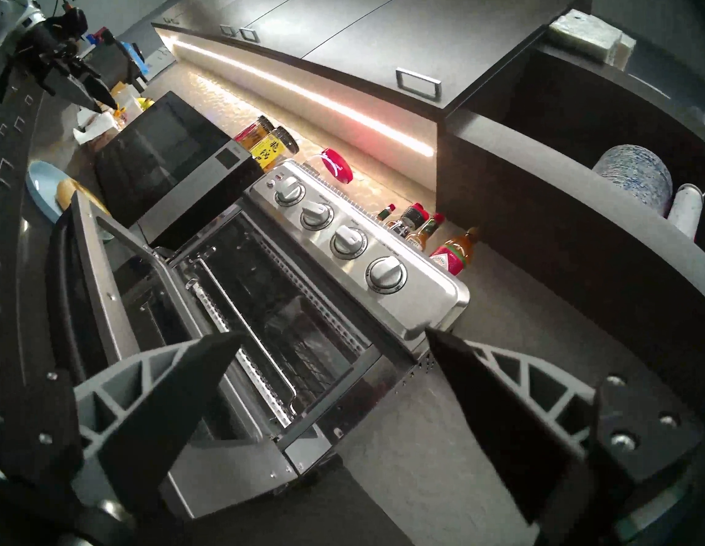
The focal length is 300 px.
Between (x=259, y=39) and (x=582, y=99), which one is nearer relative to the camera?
(x=582, y=99)

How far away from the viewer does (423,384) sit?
0.667m

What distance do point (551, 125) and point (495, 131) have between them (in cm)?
37.9

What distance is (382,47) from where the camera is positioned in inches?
25.74

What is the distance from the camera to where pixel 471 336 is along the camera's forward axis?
2.249 feet

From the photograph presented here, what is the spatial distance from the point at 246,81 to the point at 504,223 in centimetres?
131.7

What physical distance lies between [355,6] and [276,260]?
2.920ft

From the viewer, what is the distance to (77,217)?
279 mm

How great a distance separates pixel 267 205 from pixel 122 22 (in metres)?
5.324

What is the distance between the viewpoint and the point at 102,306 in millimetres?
216

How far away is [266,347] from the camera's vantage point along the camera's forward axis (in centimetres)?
37.9

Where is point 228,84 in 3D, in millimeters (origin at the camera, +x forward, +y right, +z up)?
(1458, -672, 1033)

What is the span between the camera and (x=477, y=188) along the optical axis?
2.033 feet

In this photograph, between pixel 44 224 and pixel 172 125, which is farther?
pixel 172 125

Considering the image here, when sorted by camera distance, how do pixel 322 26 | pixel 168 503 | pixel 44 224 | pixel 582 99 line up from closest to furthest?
pixel 168 503 → pixel 44 224 → pixel 582 99 → pixel 322 26

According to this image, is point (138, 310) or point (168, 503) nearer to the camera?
point (168, 503)

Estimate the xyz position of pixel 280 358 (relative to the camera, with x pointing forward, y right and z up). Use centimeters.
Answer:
(37.0, -9.0, -10.8)

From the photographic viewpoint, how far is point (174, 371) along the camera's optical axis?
0.075m

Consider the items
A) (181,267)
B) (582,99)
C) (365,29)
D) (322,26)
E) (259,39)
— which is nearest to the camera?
(181,267)

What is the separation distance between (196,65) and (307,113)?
132.2 cm

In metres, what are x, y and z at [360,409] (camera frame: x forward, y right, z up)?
(0.327, 0.009, -0.150)

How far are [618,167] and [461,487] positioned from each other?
0.705 metres

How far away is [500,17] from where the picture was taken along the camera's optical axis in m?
0.614
